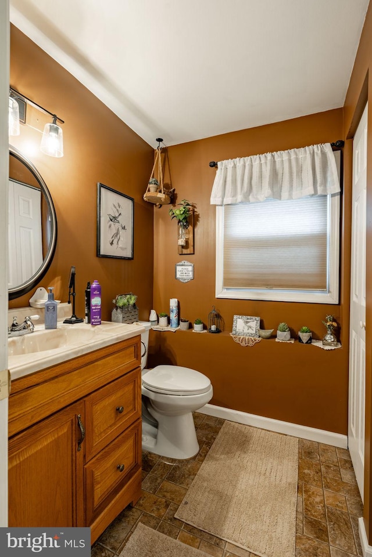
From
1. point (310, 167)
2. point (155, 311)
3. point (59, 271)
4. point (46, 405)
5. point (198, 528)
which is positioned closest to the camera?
point (46, 405)

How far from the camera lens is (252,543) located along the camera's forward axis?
120 centimetres

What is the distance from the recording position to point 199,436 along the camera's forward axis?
2014 millimetres

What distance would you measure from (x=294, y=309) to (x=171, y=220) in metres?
1.42

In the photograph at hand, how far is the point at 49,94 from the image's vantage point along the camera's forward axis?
5.06 feet

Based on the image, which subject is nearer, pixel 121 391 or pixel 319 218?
pixel 121 391

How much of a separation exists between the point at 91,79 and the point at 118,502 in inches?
97.6

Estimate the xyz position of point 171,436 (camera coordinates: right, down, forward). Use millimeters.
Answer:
(-103, 1099, 1800)

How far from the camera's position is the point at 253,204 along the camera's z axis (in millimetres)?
2271

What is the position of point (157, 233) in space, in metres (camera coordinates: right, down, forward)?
(-0.29, -0.46, 2.66)

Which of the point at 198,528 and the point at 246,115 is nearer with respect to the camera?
the point at 198,528

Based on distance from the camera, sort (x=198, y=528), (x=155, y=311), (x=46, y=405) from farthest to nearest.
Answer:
(x=155, y=311) > (x=198, y=528) > (x=46, y=405)

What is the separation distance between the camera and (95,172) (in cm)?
190

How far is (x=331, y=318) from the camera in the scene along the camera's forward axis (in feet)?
6.48

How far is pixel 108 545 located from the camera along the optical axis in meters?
1.17

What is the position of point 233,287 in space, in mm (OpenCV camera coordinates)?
(437, 82, 2355)

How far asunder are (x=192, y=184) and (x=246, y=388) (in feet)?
6.34

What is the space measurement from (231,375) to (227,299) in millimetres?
669

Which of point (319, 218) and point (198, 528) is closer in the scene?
point (198, 528)

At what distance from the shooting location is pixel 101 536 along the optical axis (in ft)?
4.03

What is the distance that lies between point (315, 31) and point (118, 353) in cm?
198

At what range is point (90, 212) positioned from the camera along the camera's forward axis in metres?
1.86

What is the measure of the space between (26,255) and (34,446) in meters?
0.95
